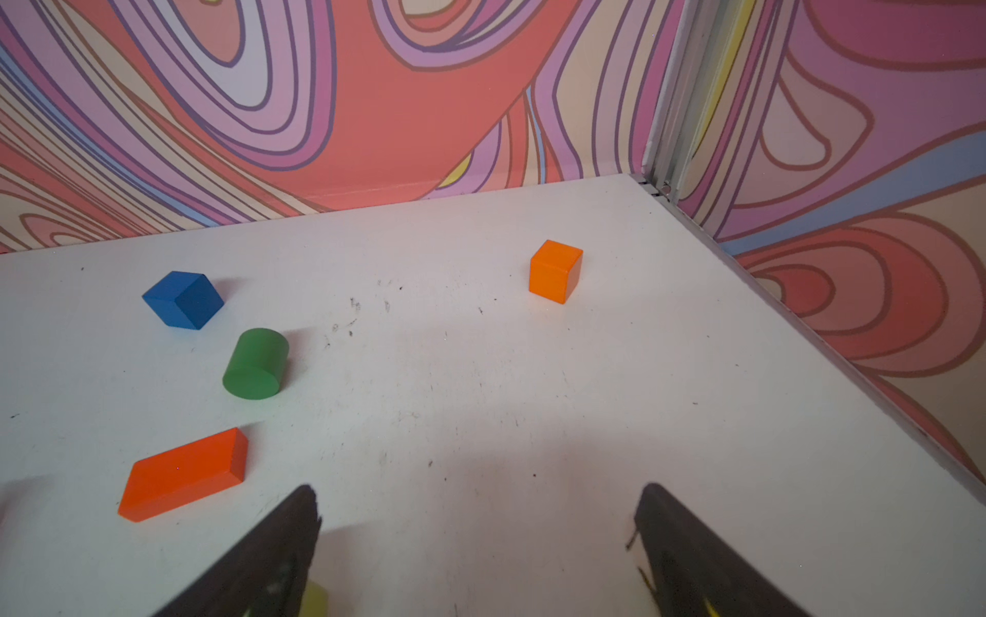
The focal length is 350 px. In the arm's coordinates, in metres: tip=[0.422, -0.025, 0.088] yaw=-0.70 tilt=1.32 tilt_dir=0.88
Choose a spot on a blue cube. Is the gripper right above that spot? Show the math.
Blue cube: at (184, 299)
Going straight down, the gripper lands at: (484, 587)
Gap right in the picture: about -0.221 m
Gap up in the picture: about 0.157 m
Picture right, in the arm's axes = (cos(yaw), sin(yaw)) = (cos(-0.70), sin(-0.70)) = (0.765, -0.644)
Picture up, in the arm's axes = (-sin(yaw), cos(yaw)) = (0.644, 0.765)
Move = gap right * picture right + gap up * picture up = -0.221 * (0.765, -0.644) + 0.157 * (0.644, 0.765) = (-0.068, 0.262) m
Goal = tip + move = (0.422, -0.025) + (-0.068, 0.262) = (0.354, 0.237) m
Distance to move = sqrt((-0.068)^2 + 0.262^2) = 0.271 m
Lined up (within 0.02 m)? 0.271 >= 0.02, so no
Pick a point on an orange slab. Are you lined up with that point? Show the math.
Orange slab: at (184, 472)
Going straight down, the gripper lands at: (484, 587)
Gap right in the picture: about -0.155 m
Gap up in the picture: about 0.042 m
Picture right, in the arm's axes = (cos(yaw), sin(yaw)) = (cos(-0.70), sin(-0.70)) = (0.765, -0.644)
Picture up, in the arm's axes = (-sin(yaw), cos(yaw)) = (0.644, 0.765)
Move = gap right * picture right + gap up * picture up = -0.155 * (0.765, -0.644) + 0.042 * (0.644, 0.765) = (-0.092, 0.132) m
Goal = tip + move = (0.422, -0.025) + (-0.092, 0.132) = (0.330, 0.107) m
Distance to move = sqrt((-0.092)^2 + 0.132^2) = 0.161 m
Lined up (within 0.02 m)? 0.161 >= 0.02, so no
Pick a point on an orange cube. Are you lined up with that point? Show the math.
Orange cube: at (554, 269)
Going straight down, the gripper lands at: (484, 587)
Gap right in the picture: about 0.053 m
Gap up in the picture: about 0.167 m
Picture right, in the arm's axes = (cos(yaw), sin(yaw)) = (cos(-0.70), sin(-0.70)) = (0.765, -0.644)
Picture up, in the arm's axes = (-sin(yaw), cos(yaw)) = (0.644, 0.765)
Move = gap right * picture right + gap up * picture up = 0.053 * (0.765, -0.644) + 0.167 * (0.644, 0.765) = (0.148, 0.094) m
Goal = tip + move = (0.422, -0.025) + (0.148, 0.094) = (0.570, 0.069) m
Distance to move = sqrt(0.148^2 + 0.094^2) = 0.175 m
Lined up (within 0.02 m)? 0.175 >= 0.02, so no
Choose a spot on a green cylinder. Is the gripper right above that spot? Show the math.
Green cylinder: at (256, 362)
Going straight down, the gripper lands at: (484, 587)
Gap right in the picture: about -0.136 m
Gap up in the picture: about 0.097 m
Picture right, in the arm's axes = (cos(yaw), sin(yaw)) = (cos(-0.70), sin(-0.70)) = (0.765, -0.644)
Picture up, in the arm's axes = (-sin(yaw), cos(yaw)) = (0.644, 0.765)
Move = gap right * picture right + gap up * picture up = -0.136 * (0.765, -0.644) + 0.097 * (0.644, 0.765) = (-0.042, 0.162) m
Goal = tip + move = (0.422, -0.025) + (-0.042, 0.162) = (0.380, 0.137) m
Distance to move = sqrt((-0.042)^2 + 0.162^2) = 0.167 m
Lined up (within 0.02 m)? 0.167 >= 0.02, so no
